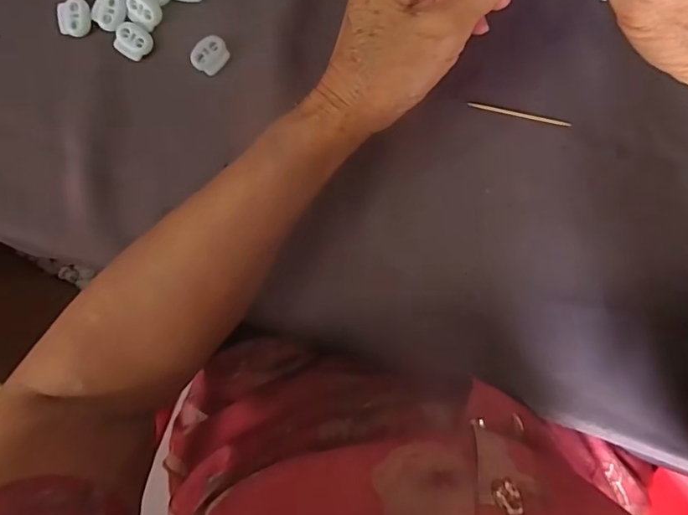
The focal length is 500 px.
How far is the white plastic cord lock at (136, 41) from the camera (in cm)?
30.0
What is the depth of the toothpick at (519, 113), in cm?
30.0
